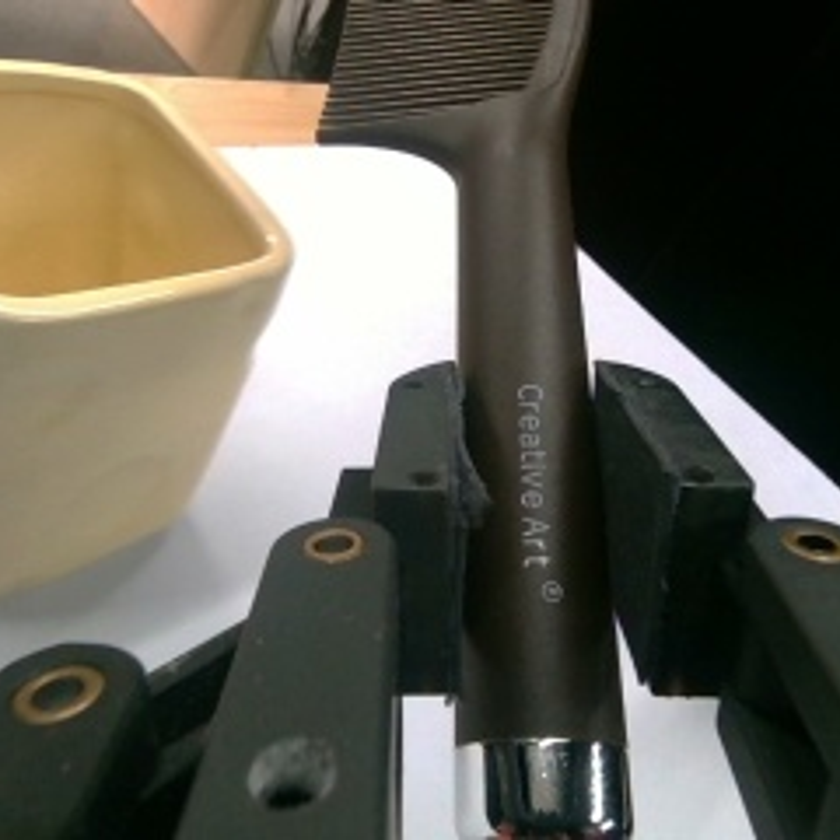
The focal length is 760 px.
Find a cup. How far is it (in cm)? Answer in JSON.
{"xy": [22, 316], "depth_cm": 13.3}
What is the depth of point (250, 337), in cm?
18.7
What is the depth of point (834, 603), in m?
0.060
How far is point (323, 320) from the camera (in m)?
0.355
